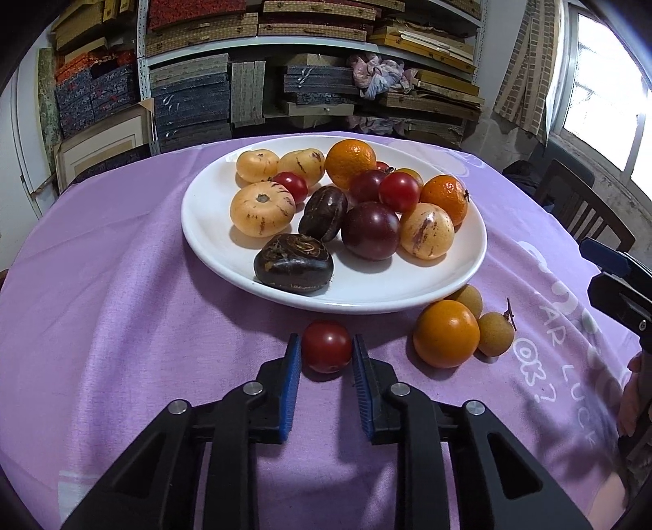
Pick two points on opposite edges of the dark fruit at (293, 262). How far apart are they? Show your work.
Real size ≈ 4.4 cm
Endpoints: (258, 253), (332, 273)
Apparent size = √((332 − 258)² + (273 − 253)²) = 77 px
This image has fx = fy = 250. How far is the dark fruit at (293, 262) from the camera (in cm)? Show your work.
Depth = focal length × real size ÷ apparent size = 250 × 4.4 ÷ 77 = 14.3 cm
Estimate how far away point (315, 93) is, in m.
1.009
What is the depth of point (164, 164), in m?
0.310
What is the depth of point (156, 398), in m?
0.104
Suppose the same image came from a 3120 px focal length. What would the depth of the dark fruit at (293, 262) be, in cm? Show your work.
Depth = focal length × real size ÷ apparent size = 3120 × 4.4 ÷ 77 = 178.3 cm
